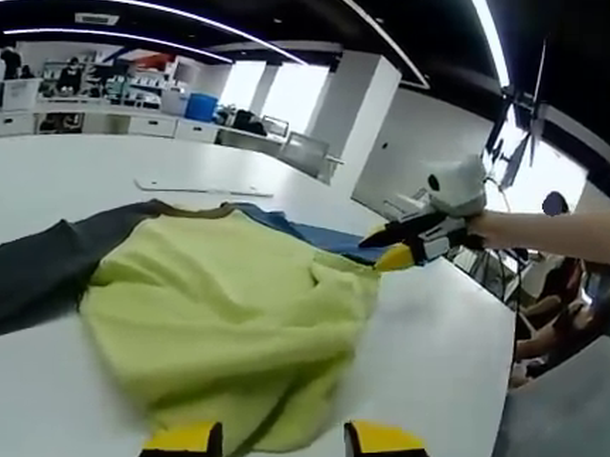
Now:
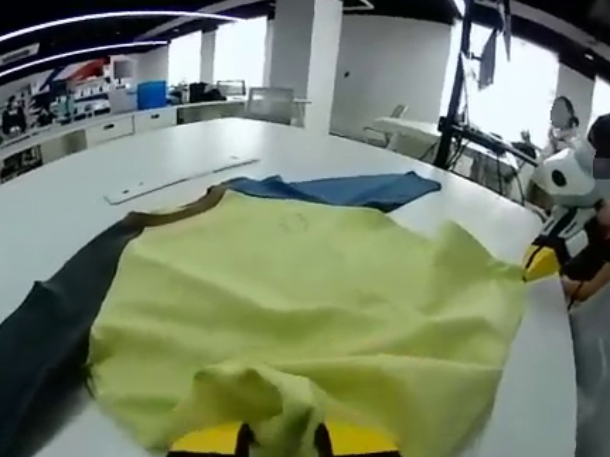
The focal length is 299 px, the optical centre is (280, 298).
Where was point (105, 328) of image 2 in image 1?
[113, 264]
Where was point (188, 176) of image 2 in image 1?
[209, 189]
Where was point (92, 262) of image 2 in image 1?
[112, 222]
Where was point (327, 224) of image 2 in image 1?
[307, 258]
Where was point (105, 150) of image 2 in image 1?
[142, 142]
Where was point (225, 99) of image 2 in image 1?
[265, 135]
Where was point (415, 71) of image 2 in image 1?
[448, 160]
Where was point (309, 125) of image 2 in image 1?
[334, 184]
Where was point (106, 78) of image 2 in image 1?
[166, 75]
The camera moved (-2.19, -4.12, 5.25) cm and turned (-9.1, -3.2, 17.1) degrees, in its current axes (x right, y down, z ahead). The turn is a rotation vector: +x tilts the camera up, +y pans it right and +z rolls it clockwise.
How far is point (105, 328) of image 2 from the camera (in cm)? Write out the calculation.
In image 1: (113, 264)
Lens distortion: too large to triangulate
Depth ~ 17.4 cm
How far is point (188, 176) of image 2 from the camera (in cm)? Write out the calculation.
In image 1: (209, 189)
Lens distortion: too large to triangulate
Depth ~ 44.9 cm
